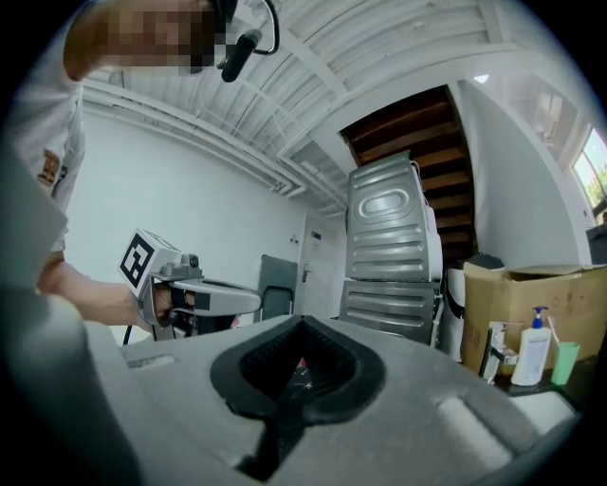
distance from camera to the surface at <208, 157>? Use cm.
170.0 cm.
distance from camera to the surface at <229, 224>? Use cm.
182.6 cm.
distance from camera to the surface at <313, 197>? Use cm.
302.3 cm.
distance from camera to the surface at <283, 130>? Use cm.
165.7 cm.
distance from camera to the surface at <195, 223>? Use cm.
152.3 cm.
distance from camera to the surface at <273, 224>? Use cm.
233.7 cm.
